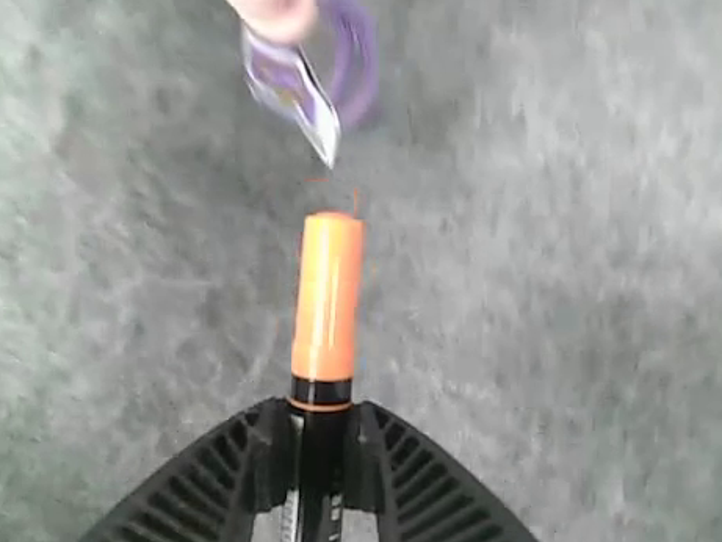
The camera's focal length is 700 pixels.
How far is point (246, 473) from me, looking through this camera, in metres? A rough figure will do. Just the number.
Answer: 0.11
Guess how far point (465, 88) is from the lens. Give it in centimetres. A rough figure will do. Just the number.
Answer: 23
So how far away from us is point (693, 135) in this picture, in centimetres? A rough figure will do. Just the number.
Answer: 22
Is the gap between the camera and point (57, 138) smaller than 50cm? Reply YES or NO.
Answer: YES.
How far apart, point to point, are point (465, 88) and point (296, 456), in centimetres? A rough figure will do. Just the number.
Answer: 15
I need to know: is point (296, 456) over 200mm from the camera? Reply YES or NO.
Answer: NO.
